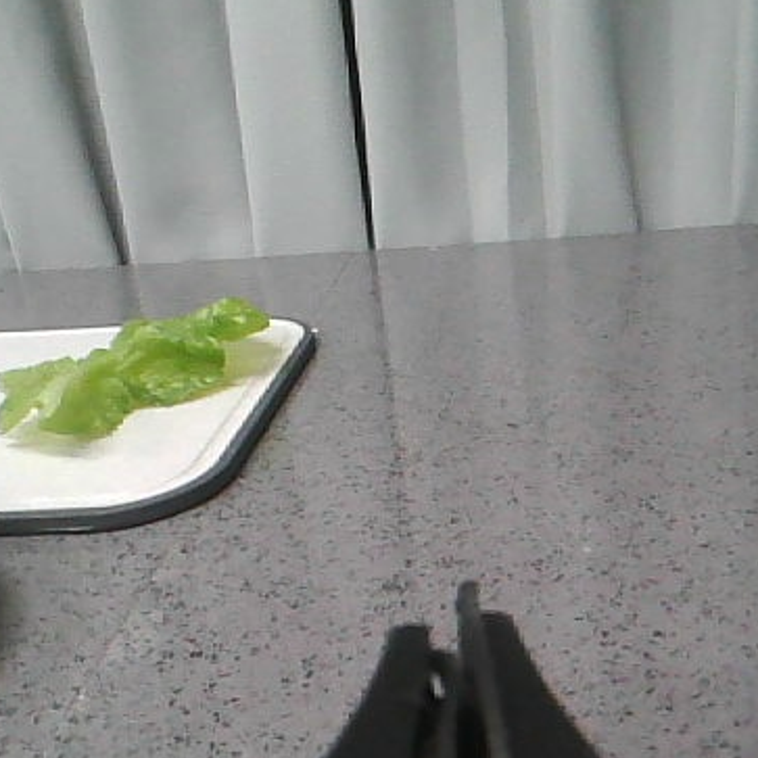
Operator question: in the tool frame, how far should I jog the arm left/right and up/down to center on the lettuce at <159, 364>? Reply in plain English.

The gripper should go 139 mm left and 79 mm down.

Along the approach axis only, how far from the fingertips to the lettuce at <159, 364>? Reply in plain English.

Around 377 mm forward.

